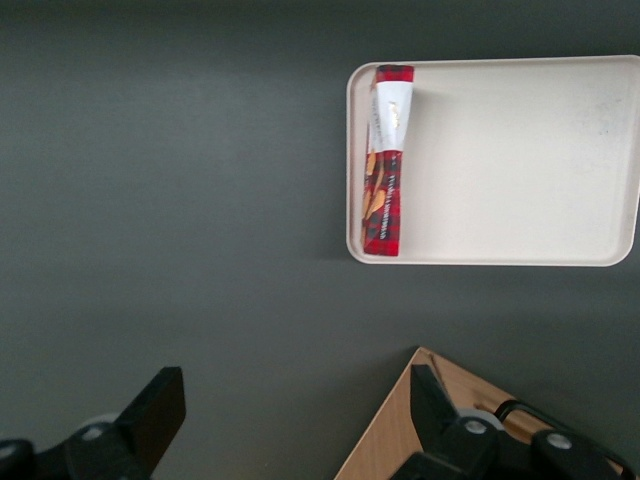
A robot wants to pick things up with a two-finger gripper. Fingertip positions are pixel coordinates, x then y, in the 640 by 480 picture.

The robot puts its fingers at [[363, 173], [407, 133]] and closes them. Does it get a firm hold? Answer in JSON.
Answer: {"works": false, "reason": "slips"}

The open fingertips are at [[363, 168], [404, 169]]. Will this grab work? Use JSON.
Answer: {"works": true}

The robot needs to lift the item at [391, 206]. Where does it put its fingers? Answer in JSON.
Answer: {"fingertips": [[360, 161], [408, 163]]}

